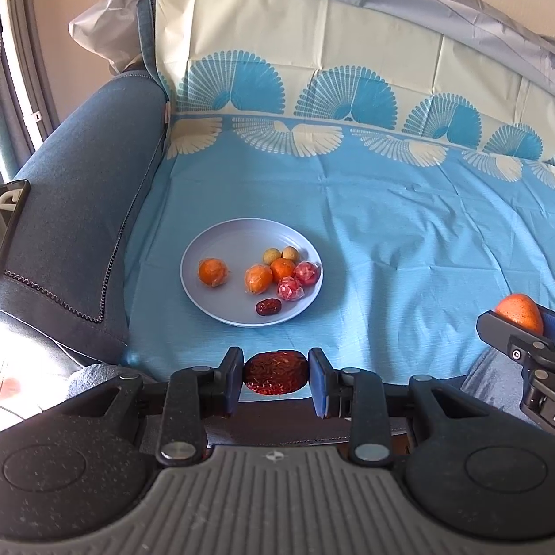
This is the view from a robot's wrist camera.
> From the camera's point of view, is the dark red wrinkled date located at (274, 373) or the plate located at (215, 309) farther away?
the plate
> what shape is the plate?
The plate is round.
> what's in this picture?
A black gripper holds a dark red wrinkled date in front of a sofa covered with a blue and cream sheet, where a plate of small fruits sits.
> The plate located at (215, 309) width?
7.9 in
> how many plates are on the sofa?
just one
